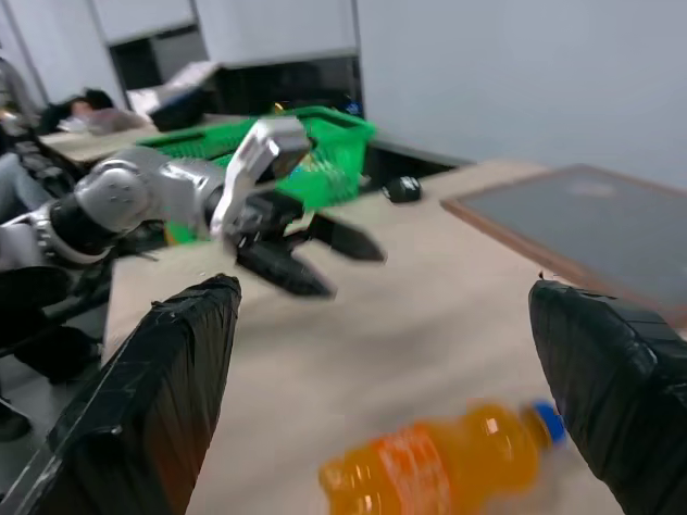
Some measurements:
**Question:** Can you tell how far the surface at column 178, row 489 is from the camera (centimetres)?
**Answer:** 6.8

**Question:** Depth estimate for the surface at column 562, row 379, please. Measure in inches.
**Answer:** 3.4

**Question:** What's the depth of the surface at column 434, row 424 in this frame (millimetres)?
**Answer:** 249

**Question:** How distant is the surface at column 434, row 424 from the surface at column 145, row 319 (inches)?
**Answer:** 8.4

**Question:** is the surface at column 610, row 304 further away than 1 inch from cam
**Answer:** Yep.

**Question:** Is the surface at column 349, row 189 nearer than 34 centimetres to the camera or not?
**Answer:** Nope.

